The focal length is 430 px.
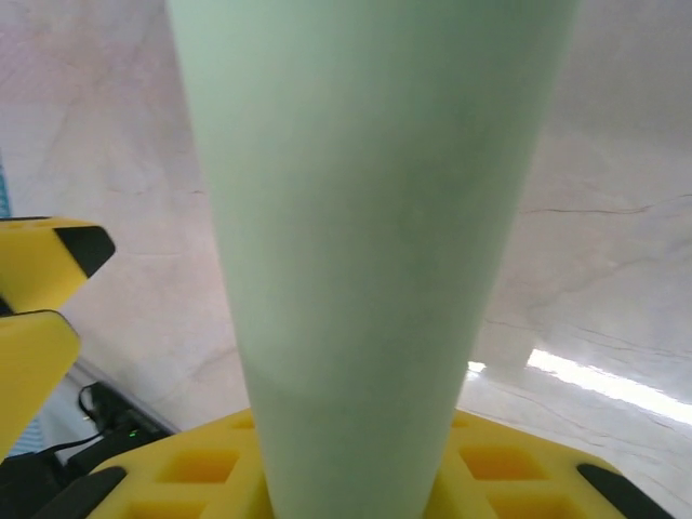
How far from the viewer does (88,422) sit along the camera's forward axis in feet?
1.69

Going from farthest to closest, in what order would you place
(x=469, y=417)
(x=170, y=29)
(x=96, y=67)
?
(x=96, y=67) → (x=170, y=29) → (x=469, y=417)

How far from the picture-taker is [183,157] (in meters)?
0.29

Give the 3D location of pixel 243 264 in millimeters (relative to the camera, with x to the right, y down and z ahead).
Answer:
(-11, 0, 47)

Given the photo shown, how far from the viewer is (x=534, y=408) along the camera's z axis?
0.627 ft

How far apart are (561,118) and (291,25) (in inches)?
6.01

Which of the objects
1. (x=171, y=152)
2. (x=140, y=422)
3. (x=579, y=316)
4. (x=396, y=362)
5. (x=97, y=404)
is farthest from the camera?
(x=97, y=404)

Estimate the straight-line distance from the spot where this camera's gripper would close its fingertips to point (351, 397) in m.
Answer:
0.05

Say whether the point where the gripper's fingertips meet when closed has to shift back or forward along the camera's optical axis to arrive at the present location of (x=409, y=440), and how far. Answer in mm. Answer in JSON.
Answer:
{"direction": "back", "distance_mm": 39}

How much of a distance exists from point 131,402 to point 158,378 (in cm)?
7.9

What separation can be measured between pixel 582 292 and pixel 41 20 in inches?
17.43

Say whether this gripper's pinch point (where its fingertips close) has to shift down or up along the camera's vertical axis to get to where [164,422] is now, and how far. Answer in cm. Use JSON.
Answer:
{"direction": "down", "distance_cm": 12.0}

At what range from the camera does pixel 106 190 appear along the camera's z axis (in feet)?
1.17

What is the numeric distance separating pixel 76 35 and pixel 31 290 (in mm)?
235

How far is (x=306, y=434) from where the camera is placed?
5.2 cm

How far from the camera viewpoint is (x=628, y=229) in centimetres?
15.4

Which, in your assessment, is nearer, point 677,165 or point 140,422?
point 677,165

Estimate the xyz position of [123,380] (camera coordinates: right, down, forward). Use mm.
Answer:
(-223, 122, 434)

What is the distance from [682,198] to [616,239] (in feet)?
0.08

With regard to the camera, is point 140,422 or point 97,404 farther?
point 97,404

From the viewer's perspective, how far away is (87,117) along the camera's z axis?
347 millimetres

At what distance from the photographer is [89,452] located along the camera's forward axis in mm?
385

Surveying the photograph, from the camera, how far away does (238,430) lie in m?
0.07

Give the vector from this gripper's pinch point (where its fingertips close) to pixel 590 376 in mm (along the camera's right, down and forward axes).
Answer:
(102, 13, 81)

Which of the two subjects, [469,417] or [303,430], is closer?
[303,430]

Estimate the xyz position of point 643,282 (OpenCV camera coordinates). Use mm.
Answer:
(112, 8, 155)

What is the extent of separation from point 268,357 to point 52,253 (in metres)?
0.20
